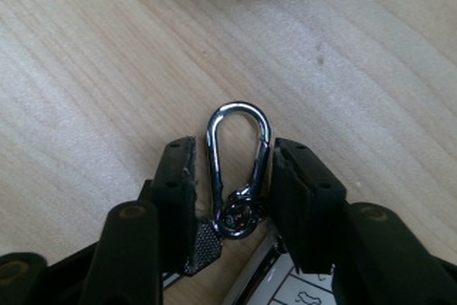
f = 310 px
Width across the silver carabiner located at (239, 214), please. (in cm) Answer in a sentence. Measured across, the silver carabiner located at (239, 214) comes to 1.9 cm.
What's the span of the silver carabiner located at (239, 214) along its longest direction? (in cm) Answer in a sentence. The span of the silver carabiner located at (239, 214) along its longest direction is 4.4 cm.
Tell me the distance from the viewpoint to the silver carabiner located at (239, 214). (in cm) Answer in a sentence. The silver carabiner located at (239, 214) appears at a camera distance of 9.4 cm.
